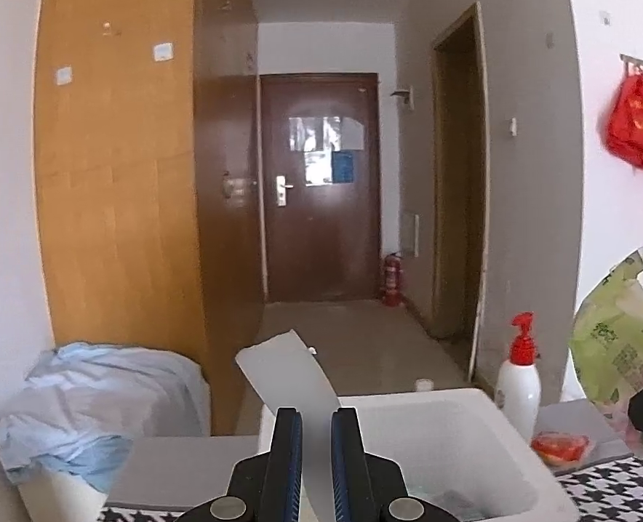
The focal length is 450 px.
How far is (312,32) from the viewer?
11.957 feet

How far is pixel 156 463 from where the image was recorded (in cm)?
49.8

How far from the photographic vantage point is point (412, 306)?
3.53m

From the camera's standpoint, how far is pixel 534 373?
1.360ft

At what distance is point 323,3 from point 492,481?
371.7cm

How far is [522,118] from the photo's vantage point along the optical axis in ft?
5.56

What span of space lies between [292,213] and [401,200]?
958 mm

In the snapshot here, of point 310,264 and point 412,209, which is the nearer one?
point 412,209

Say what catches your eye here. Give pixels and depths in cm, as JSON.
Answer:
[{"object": "pack", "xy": [628, 360], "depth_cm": 15.9}, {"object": "thin white foam panel", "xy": [290, 382], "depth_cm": 13.3}]

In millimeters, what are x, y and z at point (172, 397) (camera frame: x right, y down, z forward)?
(-436, 391, 1209)

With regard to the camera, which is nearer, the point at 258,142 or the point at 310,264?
the point at 258,142

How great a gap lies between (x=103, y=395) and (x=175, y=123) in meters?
0.85

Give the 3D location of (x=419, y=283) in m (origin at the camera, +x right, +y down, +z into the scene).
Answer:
(0.750, 0.164, 3.379)

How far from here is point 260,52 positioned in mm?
3641

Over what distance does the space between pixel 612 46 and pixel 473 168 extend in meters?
1.39

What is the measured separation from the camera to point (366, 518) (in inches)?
2.72

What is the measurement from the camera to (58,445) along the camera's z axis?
928mm

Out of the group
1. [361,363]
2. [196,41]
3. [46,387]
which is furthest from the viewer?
[361,363]
